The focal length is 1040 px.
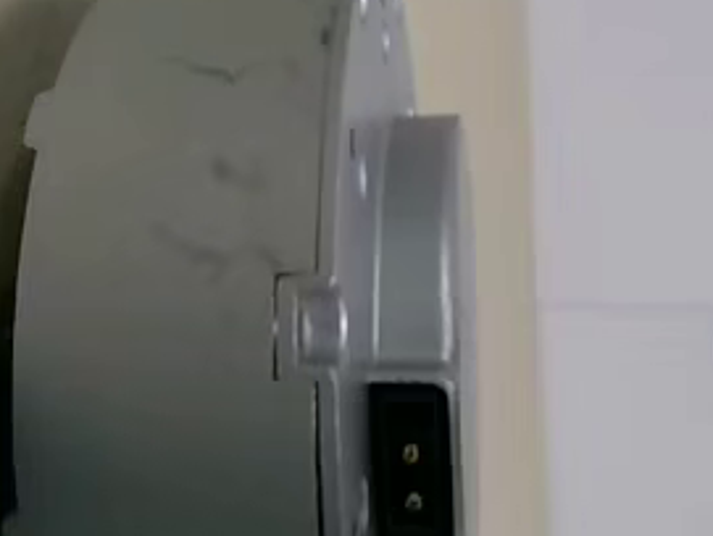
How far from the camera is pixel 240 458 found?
86 mm

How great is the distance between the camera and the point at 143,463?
3.43 inches

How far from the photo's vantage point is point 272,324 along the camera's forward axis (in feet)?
0.273

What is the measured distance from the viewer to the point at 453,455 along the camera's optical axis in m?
0.096

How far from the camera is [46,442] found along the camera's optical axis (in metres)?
0.087

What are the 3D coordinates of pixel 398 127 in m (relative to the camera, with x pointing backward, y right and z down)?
(-0.107, 0.004, -0.014)

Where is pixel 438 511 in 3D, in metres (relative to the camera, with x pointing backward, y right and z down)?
(-0.097, 0.007, 0.022)

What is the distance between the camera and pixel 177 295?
3.33 inches

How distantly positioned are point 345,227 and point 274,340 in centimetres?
1.1

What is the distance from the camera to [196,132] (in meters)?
0.090

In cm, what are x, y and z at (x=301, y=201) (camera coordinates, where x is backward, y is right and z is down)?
(-8.5, -0.4, -0.5)

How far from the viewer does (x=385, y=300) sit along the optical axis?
95 millimetres

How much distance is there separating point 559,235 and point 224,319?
1.956 feet

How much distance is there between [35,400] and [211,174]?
0.079ft

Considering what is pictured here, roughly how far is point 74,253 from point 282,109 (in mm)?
22

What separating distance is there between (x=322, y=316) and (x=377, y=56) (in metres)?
0.036

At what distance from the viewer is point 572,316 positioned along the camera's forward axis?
26.57 inches

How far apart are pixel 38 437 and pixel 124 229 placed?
19 mm
